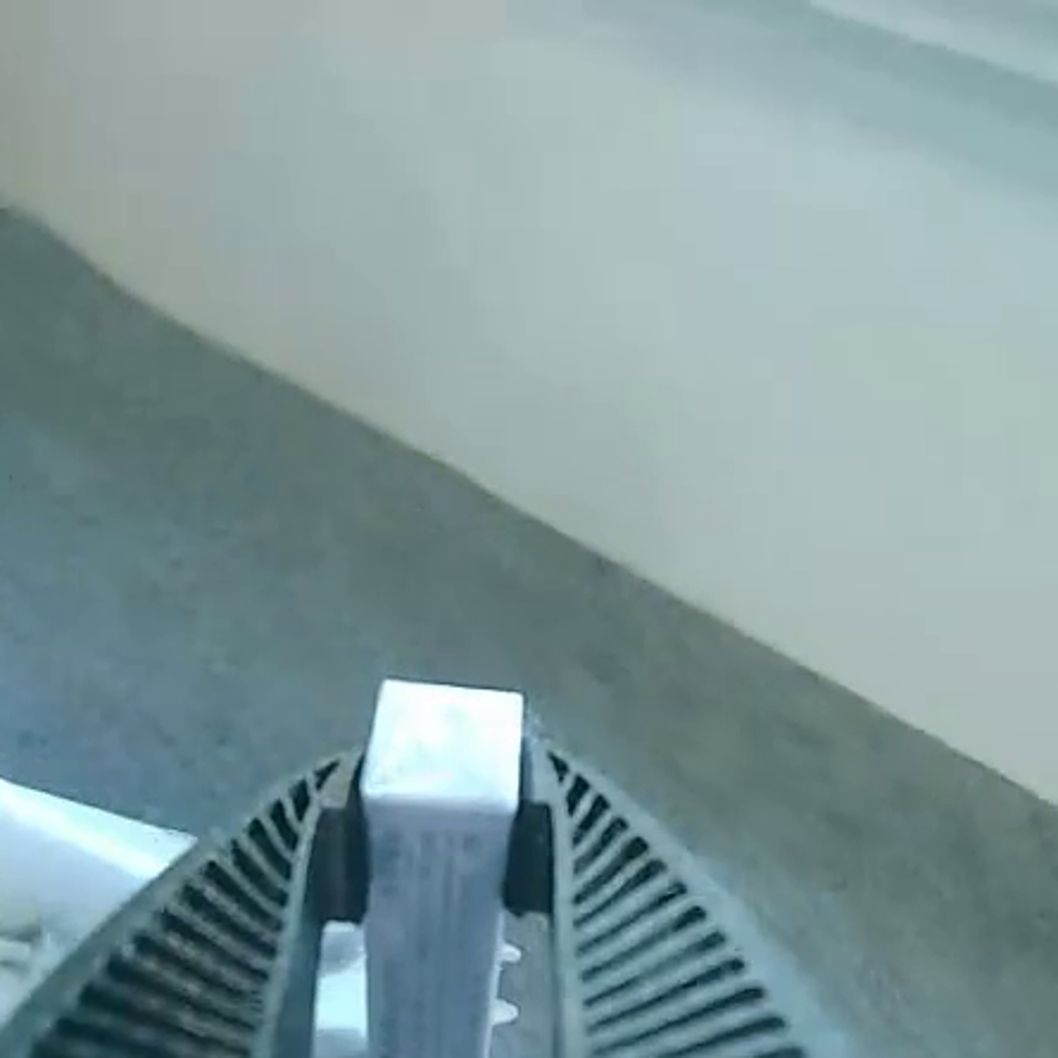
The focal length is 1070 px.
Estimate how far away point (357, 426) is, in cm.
55.9
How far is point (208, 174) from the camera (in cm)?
55.5
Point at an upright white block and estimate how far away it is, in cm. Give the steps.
Pixel: (438, 833)
Endpoints: (370, 883), (502, 900)
Size in the image = √((502 − 370)² + (900 − 883)²) = 133 px
Real size ≈ 1.6 cm
Distance from the camera = focal length × real size / size in the image = 1070 × 1.6 / 133 = 12.9 cm
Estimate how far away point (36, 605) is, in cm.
41.2
